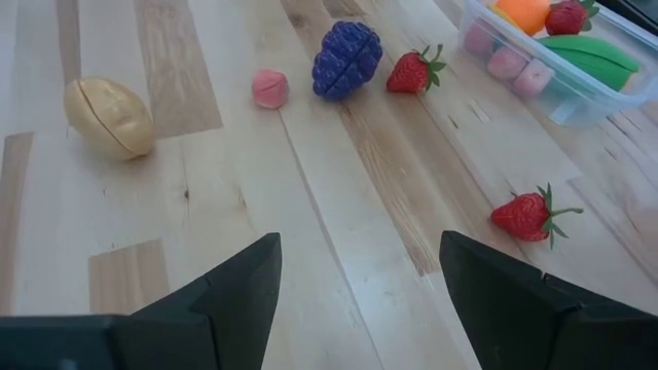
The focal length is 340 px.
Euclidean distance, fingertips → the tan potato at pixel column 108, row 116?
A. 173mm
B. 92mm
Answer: A
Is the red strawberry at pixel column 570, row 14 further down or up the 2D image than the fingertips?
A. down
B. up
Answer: B
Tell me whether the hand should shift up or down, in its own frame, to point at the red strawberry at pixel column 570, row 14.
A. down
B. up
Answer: B
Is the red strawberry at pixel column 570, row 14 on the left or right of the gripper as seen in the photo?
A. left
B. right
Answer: B
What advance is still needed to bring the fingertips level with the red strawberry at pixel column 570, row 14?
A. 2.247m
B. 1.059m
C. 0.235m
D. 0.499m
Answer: C
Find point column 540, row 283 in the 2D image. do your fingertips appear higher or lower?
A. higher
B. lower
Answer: A
